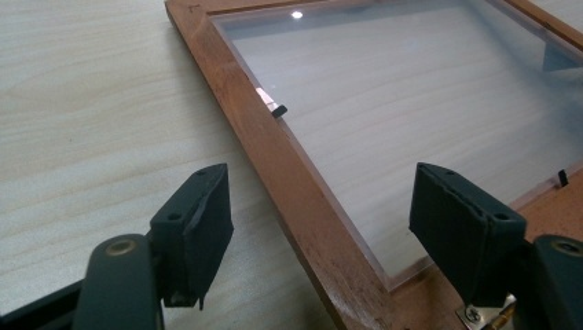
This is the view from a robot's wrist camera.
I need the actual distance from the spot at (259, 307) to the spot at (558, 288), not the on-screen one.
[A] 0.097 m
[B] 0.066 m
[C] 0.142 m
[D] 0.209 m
[A]

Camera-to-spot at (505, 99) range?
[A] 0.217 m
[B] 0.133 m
[A]

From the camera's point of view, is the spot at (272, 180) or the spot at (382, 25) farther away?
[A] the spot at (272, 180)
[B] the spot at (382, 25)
[B]

